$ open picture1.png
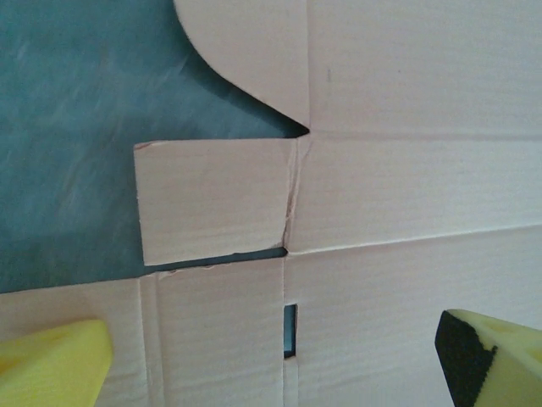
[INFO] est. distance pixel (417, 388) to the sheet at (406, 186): 9 centimetres.
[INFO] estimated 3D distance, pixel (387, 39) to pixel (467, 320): 9 centimetres.
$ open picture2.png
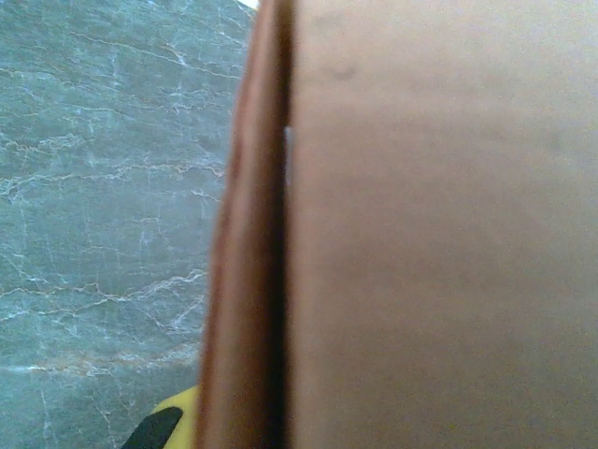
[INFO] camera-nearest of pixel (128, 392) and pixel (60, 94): Pixel (128, 392).
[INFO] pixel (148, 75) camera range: 24 centimetres.
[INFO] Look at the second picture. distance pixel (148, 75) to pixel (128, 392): 19 centimetres.
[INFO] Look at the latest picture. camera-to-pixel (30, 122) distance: 20 centimetres.
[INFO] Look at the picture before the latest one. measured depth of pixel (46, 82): 8 centimetres.
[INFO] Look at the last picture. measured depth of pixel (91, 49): 23 centimetres.
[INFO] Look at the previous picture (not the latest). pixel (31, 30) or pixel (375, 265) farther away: Pixel (375, 265).
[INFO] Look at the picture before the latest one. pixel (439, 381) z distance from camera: 15 centimetres.
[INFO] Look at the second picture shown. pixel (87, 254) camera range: 18 centimetres.
